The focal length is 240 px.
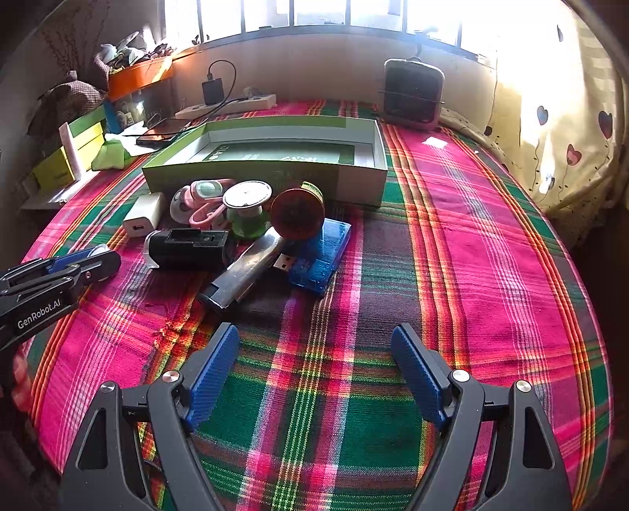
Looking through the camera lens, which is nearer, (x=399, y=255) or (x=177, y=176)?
(x=399, y=255)

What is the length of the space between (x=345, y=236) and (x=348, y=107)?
45.8cm

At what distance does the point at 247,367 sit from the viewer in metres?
0.11

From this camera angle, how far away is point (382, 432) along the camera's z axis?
8.8 cm

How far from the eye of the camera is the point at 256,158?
0.853ft

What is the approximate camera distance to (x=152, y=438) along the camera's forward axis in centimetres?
7.8

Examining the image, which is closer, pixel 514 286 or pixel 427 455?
pixel 427 455

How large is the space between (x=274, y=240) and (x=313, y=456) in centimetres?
12.7

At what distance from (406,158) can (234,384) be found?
296mm

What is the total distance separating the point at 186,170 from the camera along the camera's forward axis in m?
0.19

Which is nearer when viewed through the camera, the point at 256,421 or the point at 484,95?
the point at 256,421

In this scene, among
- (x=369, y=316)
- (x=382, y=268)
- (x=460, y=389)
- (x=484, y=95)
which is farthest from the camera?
(x=484, y=95)

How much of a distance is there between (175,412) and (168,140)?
44.3 centimetres

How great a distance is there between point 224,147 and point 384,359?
1.053 feet

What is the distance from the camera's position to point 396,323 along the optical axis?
12.6cm

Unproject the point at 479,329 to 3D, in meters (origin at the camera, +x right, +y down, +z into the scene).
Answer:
(0.102, 0.040, 0.119)

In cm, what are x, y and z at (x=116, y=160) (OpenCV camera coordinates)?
(-33.8, -17.7, 28.4)

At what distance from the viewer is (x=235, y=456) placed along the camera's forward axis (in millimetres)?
80

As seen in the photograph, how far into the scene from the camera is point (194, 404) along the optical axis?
0.06 meters

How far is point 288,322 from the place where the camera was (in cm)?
12.8

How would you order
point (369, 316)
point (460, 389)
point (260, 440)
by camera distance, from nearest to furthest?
point (460, 389), point (260, 440), point (369, 316)

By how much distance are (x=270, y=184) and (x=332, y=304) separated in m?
0.12

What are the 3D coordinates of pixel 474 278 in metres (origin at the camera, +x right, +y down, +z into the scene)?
(0.115, 0.010, 0.144)
